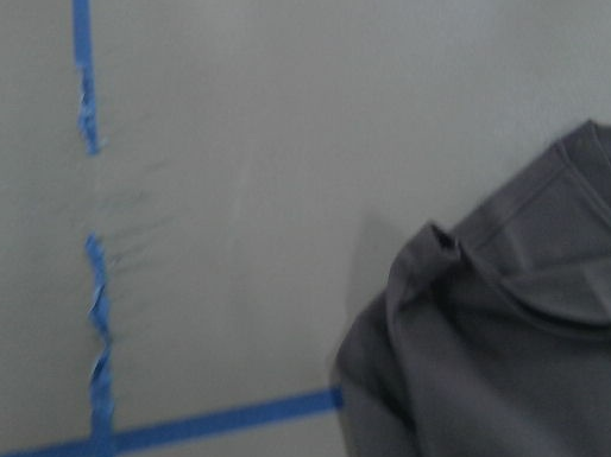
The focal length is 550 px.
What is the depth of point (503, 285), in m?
0.263
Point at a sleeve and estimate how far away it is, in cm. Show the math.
Location: (378, 423)
Opposite edges: (345, 402), (404, 389)
Size in pixels = sqrt((404 - 345)^2 + (402 - 389)^2) = 60 px
Physical size: about 2.7 cm
Distance = focal length * physical size / size in pixels = 550 * 2.7 / 60 = 24.8 cm
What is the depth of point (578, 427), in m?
0.239
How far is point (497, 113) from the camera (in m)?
0.296
